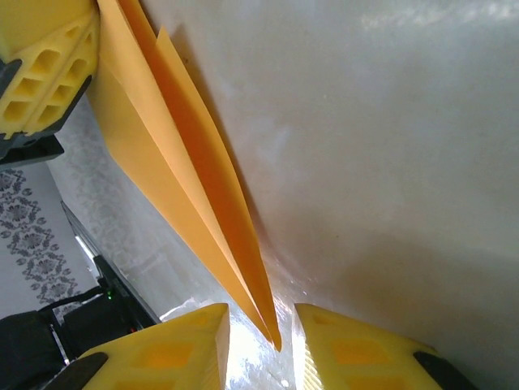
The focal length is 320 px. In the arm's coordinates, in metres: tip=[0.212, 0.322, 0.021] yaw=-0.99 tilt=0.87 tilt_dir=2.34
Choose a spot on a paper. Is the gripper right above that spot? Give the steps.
Paper: pixel (157, 126)
Spot straight below the gripper: (266, 316)
Offset right in the picture ≈ -0.058 m
Offset up in the picture ≈ 0.041 m
Picture right, in the arm's axes = (cos(yaw), sin(yaw)) = (cos(-0.99), sin(-0.99)) = (0.549, -0.836)
Picture up, in the arm's axes = (-sin(yaw), cos(yaw)) = (0.836, 0.549)
Move = offset right × picture right + offset up × picture up = -0.058 × (0.549, -0.836) + 0.041 × (0.836, 0.549) = (0.002, 0.071) m
Target = tip + move = (0.212, 0.322) + (0.002, 0.071) = (0.214, 0.393) m
Length of the move = √(0.002² + 0.071²) = 0.071 m
Lined up (within 0.02 m)? 0.071 ≥ 0.02, so no
